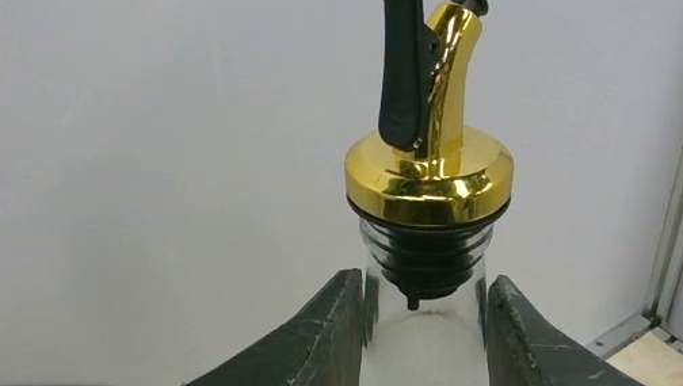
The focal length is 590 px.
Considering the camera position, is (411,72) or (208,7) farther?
(208,7)

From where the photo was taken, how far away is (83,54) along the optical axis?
1.011ft

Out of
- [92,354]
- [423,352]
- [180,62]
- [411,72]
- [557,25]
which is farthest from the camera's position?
[557,25]

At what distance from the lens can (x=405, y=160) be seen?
0.113 meters

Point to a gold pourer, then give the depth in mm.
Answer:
(430,165), 111 mm

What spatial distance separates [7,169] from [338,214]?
0.198 metres

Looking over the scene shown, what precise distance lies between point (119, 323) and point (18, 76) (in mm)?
155

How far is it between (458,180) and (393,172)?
13 millimetres

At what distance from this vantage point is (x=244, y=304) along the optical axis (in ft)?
1.360

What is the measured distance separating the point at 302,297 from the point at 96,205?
0.160 metres

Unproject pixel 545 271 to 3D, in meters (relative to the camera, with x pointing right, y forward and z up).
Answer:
(0.210, 0.579, -0.081)

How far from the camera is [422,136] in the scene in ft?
0.356

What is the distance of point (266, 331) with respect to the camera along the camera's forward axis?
43.4 cm

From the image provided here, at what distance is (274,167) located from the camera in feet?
1.258

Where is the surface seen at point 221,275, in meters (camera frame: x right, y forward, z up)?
(-0.077, 0.397, -0.055)

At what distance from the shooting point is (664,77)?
1.794ft

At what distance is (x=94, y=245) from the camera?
1.144 ft

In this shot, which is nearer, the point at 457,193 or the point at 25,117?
the point at 457,193
